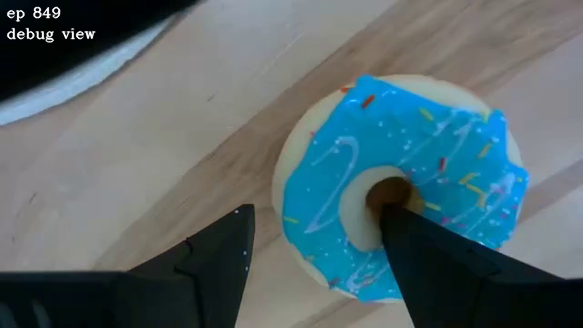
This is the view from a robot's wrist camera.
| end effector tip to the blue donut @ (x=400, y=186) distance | 3.1 cm |
